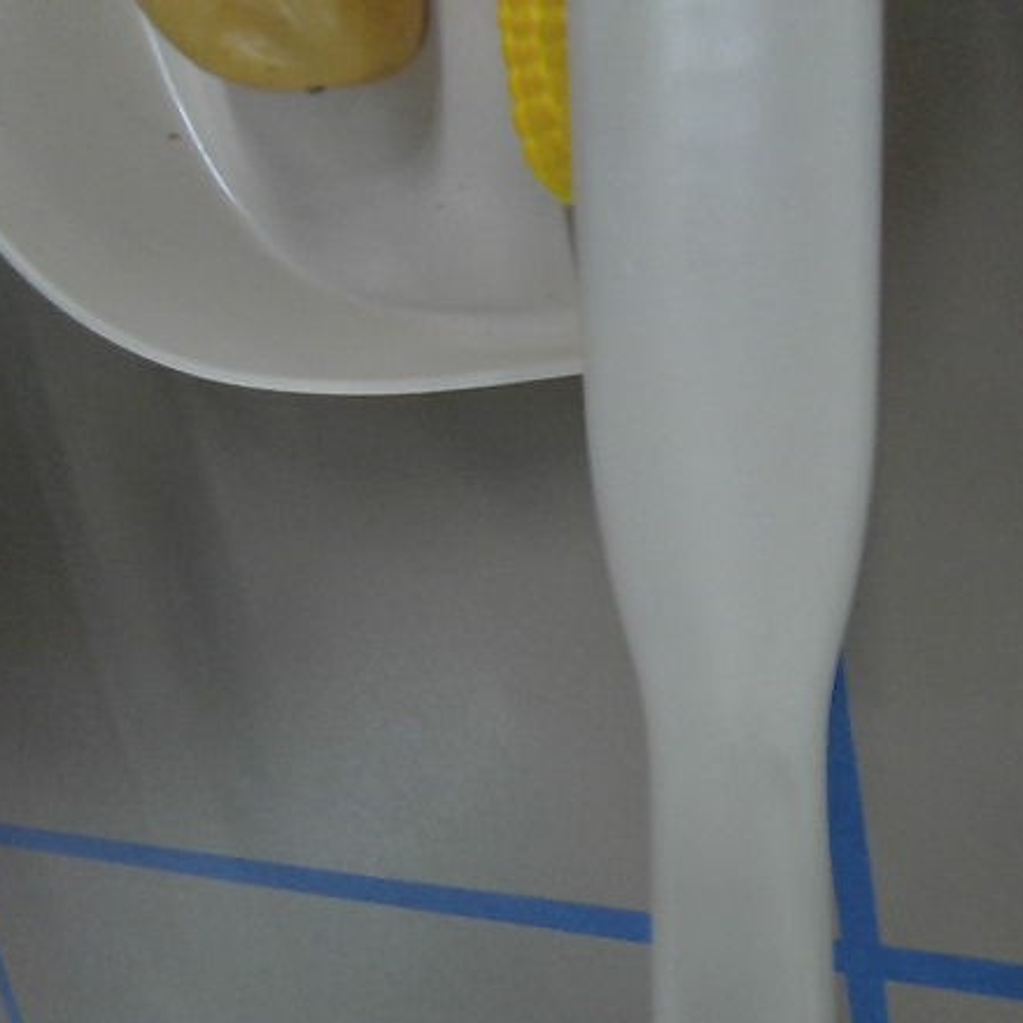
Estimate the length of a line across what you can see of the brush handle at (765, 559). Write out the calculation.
True span: about 2.6 cm
Endpoints: (609, 559), (856, 559)
Apparent span = 856 - 609 = 247 px
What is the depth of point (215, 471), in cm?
32.1
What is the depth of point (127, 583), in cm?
35.6
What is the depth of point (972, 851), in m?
0.251
